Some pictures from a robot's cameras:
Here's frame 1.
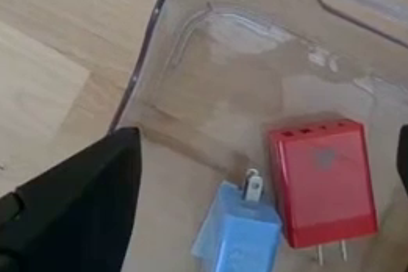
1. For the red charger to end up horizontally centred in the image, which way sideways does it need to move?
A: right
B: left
B
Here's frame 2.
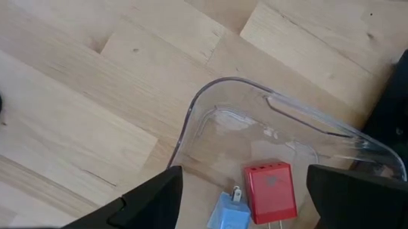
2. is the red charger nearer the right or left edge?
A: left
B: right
B
